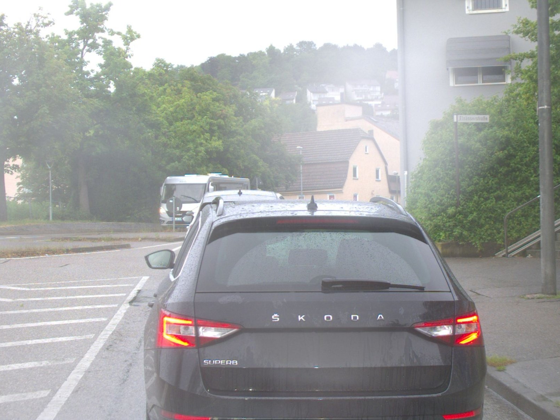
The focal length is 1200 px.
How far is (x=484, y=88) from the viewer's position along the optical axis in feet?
109

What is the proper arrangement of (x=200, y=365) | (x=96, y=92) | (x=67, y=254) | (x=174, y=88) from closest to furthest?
(x=200, y=365)
(x=67, y=254)
(x=96, y=92)
(x=174, y=88)

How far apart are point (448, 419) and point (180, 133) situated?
55977 mm

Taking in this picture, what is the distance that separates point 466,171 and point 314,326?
19838 millimetres

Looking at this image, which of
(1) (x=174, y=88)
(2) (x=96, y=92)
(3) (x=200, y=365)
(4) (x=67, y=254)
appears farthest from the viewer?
(1) (x=174, y=88)

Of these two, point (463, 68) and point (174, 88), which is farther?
point (174, 88)

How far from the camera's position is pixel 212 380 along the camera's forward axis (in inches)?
208

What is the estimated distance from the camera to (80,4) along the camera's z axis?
5538 cm

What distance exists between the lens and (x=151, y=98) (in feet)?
179

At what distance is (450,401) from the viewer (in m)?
5.27

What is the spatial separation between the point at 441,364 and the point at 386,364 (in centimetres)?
25

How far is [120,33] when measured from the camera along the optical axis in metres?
55.5

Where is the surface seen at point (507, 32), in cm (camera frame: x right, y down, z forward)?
(627, -485, 3303)

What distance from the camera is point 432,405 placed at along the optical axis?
527 centimetres

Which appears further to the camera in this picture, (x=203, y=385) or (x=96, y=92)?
(x=96, y=92)

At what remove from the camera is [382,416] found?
525cm

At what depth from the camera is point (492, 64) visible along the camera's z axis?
1274 inches

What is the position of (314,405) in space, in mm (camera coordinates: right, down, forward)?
(148, 846, 5222)

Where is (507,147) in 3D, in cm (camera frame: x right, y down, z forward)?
(471, -128, 2481)

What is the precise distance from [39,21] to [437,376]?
43.7 metres

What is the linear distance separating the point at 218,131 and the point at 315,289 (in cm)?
5644

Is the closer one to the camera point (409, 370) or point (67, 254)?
point (409, 370)

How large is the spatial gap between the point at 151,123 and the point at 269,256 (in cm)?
5021
